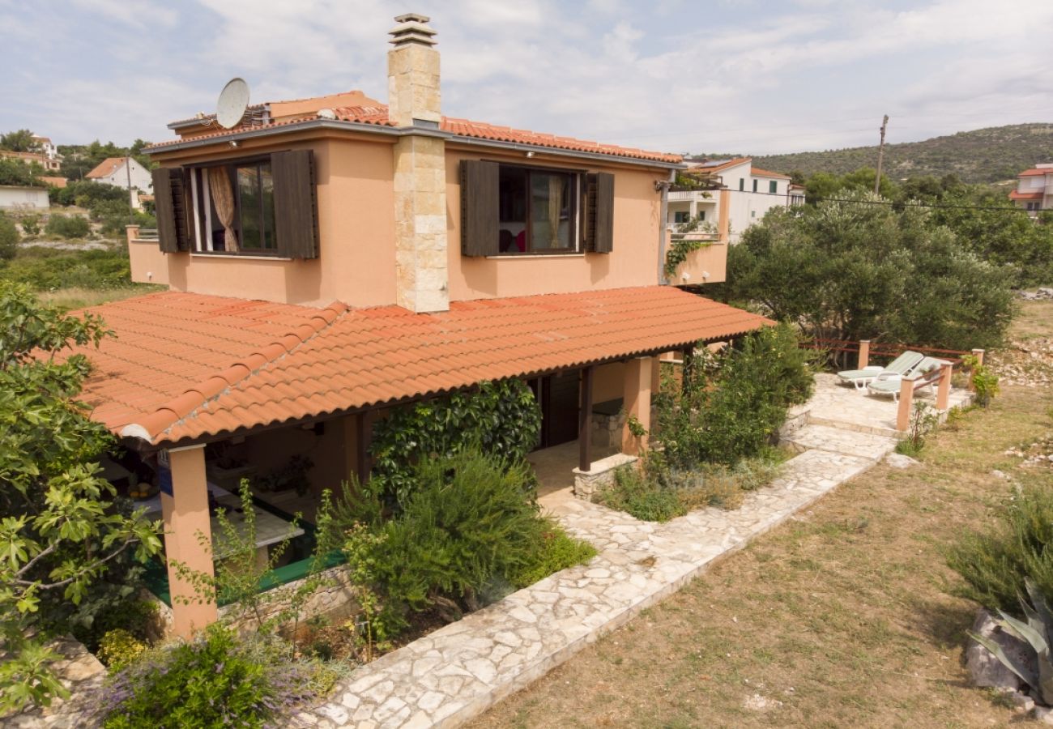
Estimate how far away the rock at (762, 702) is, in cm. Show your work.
Edges: (743, 701), (781, 703)
Physical size ≈ 37.1 cm
Apparent size = √((781 - 743)² + (703 - 701)²) = 38 px
Focal length ≈ 680 px
Depth = focal length · physical size / apparent size = 680 · 37.1 / 38 = 663.9 cm
